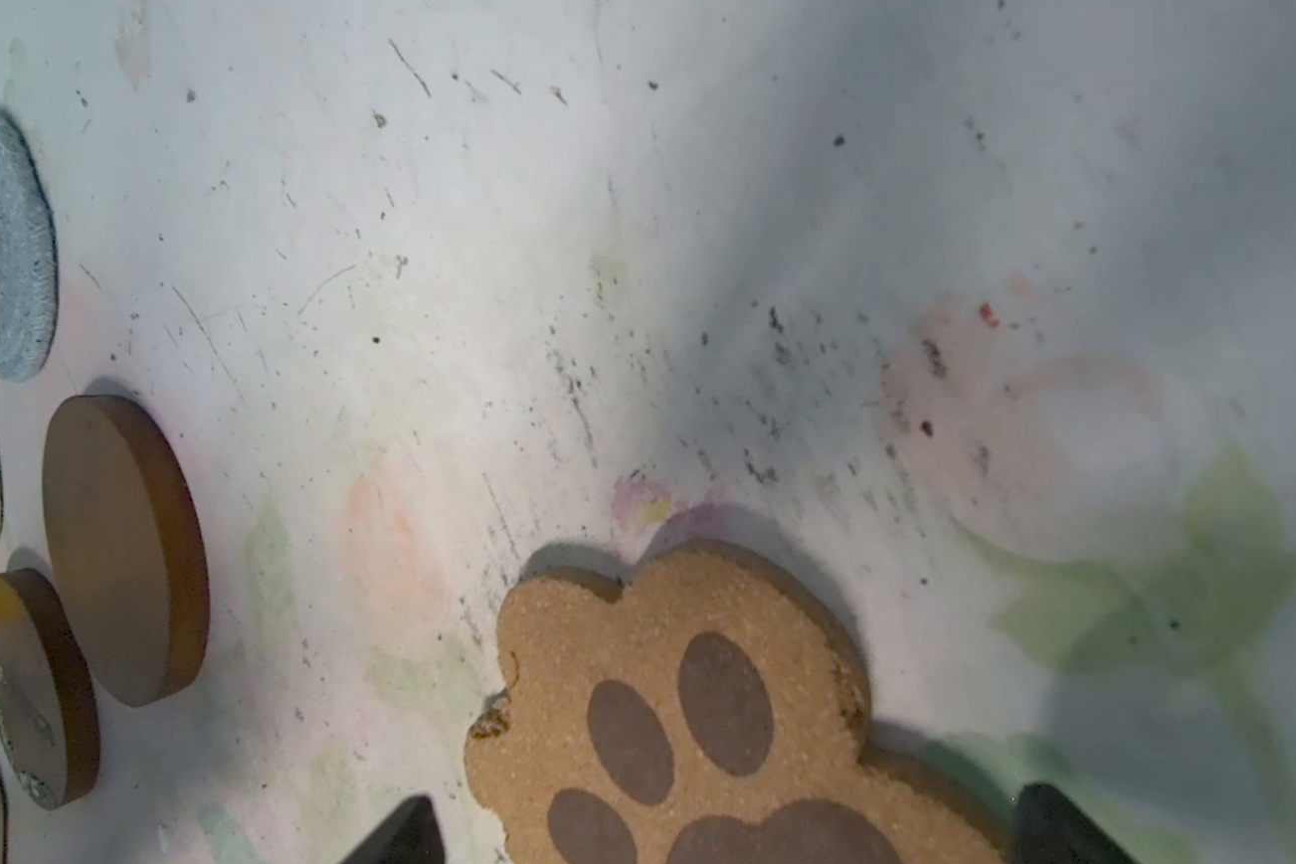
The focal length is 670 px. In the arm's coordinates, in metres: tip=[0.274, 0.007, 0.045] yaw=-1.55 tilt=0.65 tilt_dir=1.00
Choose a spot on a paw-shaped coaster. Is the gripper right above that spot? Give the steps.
Paw-shaped coaster: at (742, 799)
Going straight down, the gripper lands at: (798, 730)
Gap right in the image ~ -0.011 m
Gap up in the image ~ -0.016 m
Image right, in the arm's axes = (cos(yaw), sin(yaw)) = (cos(-1.55), sin(-1.55)) = (0.021, -1.000)
Image up, in the arm's axes = (-sin(yaw), cos(yaw)) = (1.000, 0.021)
Move = gap right * image right + gap up * image up = -0.011 * (0.021, -1.000) + (-0.016) * (1.000, 0.021) = (-0.016, 0.011) m
Target = tip + move = (0.274, 0.007) + (-0.016, 0.011) = (0.258, 0.018) m
Distance to move = sqrt((-0.016)**2 + 0.011**2) = 0.019 m
Lined up (within 0.02 m)? 0.019 < 0.02, so yes
